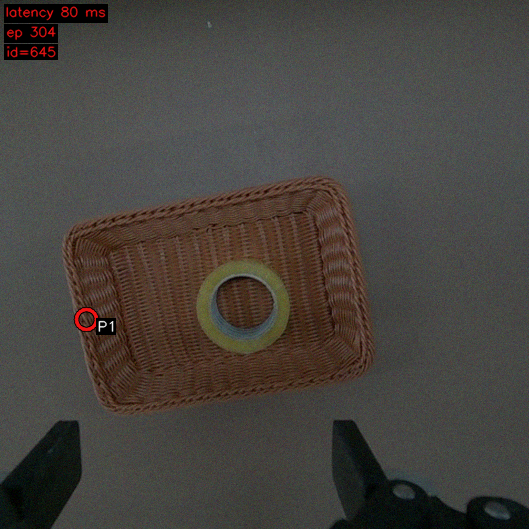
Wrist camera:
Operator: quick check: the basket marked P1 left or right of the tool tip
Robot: left
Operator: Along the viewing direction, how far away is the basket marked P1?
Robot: about 51.0 cm
